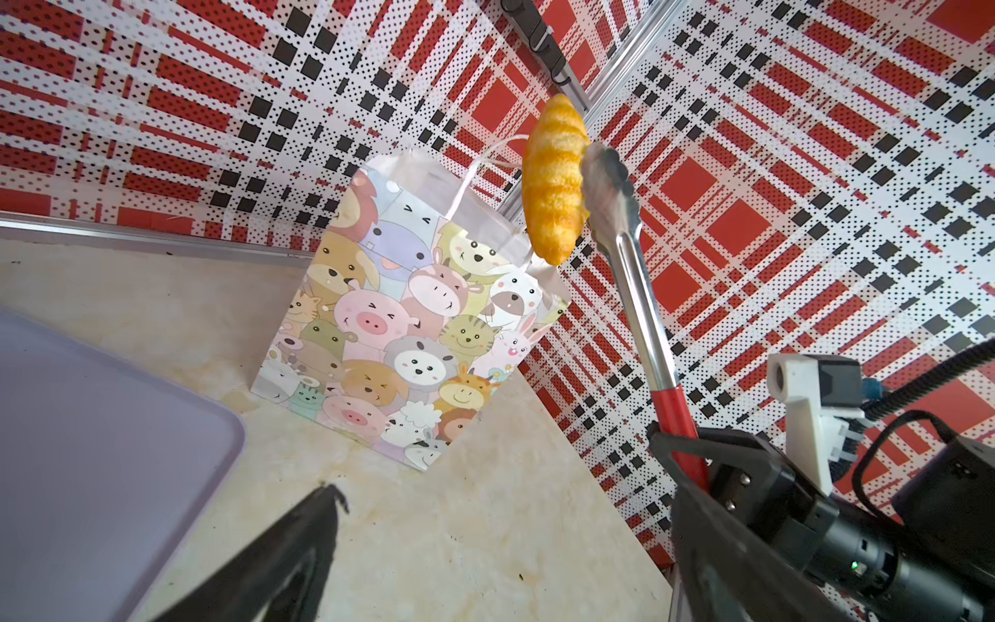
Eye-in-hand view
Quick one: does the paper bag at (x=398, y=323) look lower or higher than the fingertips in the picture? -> The paper bag at (x=398, y=323) is higher in the picture.
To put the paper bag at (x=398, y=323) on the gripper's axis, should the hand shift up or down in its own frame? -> It's down in the gripper's frame.
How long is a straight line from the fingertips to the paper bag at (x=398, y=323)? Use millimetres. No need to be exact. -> Close to 240 mm.
